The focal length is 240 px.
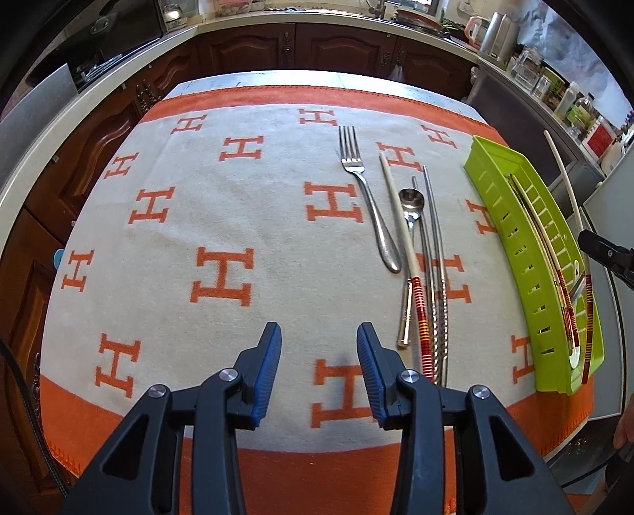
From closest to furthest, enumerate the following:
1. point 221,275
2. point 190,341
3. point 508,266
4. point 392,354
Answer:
point 392,354, point 190,341, point 221,275, point 508,266

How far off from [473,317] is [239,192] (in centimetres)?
22.7

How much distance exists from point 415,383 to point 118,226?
26.6 centimetres

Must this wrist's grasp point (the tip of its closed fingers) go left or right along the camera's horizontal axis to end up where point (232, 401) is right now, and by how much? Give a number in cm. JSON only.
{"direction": "left", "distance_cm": 2.7}

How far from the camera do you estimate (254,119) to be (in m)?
0.259

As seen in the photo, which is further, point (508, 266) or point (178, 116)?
point (178, 116)

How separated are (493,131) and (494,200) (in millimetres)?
288

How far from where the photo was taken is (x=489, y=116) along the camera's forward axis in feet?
1.975

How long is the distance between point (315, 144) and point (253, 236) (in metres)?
0.132

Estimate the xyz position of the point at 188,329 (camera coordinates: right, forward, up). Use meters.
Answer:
(-0.088, 0.149, -0.041)

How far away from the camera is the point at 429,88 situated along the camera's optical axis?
0.722 metres

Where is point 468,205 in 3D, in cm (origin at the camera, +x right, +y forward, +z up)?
(16.7, 22.1, 6.9)

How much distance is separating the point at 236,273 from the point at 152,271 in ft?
0.244

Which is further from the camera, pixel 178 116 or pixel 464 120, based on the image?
pixel 464 120

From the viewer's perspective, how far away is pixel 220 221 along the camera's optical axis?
18.8 cm

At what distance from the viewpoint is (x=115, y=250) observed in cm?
16.9

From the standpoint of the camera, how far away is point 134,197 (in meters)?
0.196

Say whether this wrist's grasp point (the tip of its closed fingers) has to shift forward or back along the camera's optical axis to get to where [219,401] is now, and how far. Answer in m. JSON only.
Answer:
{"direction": "back", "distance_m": 0.067}

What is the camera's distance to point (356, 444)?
0.407 ft

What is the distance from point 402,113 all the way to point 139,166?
370 millimetres

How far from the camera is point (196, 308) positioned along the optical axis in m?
0.156

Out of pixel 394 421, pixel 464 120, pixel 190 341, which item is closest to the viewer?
pixel 394 421

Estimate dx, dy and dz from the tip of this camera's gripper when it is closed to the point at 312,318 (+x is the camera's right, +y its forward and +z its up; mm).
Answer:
(-2, 29, 2)

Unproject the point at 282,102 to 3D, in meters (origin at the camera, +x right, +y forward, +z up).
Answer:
(-0.047, 0.283, 0.236)

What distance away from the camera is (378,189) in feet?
0.707

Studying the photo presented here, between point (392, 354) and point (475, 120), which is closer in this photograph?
point (392, 354)

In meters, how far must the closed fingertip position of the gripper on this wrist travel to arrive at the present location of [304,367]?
0.032
